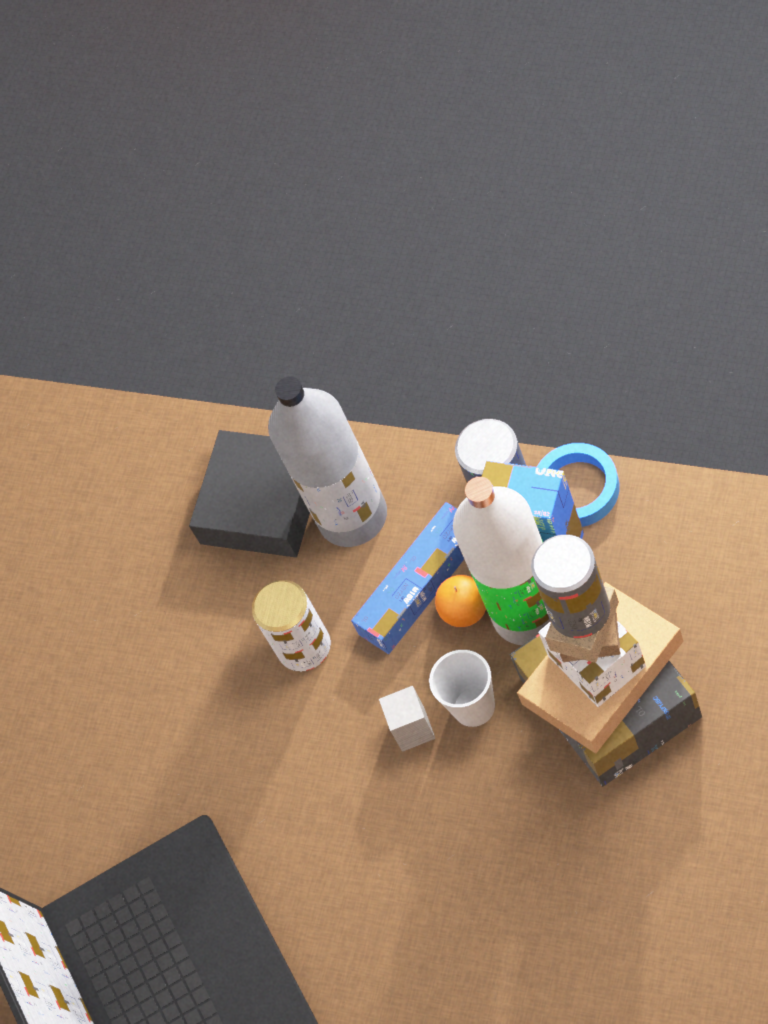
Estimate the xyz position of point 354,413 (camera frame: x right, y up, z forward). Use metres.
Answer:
(-0.049, 0.163, 4.278)

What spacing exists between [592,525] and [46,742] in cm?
70.3

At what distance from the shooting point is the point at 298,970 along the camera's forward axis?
2.903 metres

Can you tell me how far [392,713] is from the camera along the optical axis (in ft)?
9.685

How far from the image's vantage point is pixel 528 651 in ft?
9.650

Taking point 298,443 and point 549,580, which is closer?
point 549,580

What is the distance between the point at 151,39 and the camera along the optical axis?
15.567 ft

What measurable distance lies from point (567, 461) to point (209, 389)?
135.6cm

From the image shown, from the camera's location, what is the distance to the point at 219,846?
9.779ft

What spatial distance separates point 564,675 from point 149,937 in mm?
561

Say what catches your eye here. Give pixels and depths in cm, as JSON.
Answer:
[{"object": "bottle", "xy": [502, 557], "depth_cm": 282.5}, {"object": "block", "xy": [407, 718], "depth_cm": 294.5}]

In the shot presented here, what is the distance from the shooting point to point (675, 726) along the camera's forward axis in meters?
2.912

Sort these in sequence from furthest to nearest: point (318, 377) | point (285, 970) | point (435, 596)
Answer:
point (318, 377)
point (435, 596)
point (285, 970)

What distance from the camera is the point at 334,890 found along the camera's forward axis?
2.938 meters

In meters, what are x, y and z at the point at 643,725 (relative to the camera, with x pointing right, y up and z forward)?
(0.288, -0.237, 2.869)

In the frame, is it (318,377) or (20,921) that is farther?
(318,377)

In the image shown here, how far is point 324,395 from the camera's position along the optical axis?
9.668 ft

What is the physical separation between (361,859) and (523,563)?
394 millimetres
